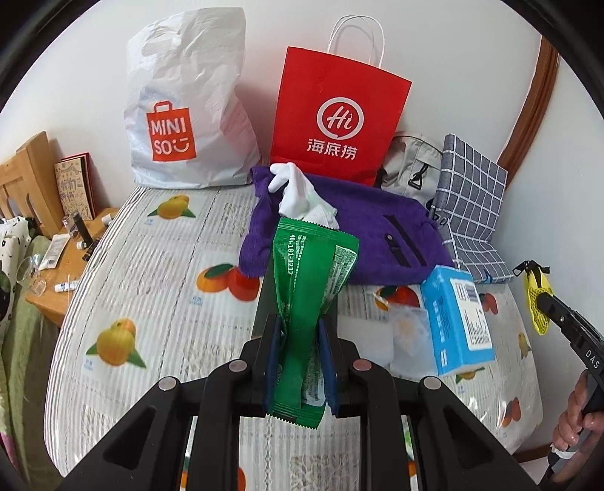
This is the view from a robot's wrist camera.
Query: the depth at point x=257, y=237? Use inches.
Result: Depth: 11.4 in.
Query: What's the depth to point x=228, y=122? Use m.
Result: That's 0.293 m.
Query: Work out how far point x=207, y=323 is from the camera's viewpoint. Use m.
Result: About 0.250 m.
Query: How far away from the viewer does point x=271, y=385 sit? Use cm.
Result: It's 7.8 cm away.
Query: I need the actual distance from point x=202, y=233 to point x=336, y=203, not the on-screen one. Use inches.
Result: Roughly 10.0 in in a straight line.
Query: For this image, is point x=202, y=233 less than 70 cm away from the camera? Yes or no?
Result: yes
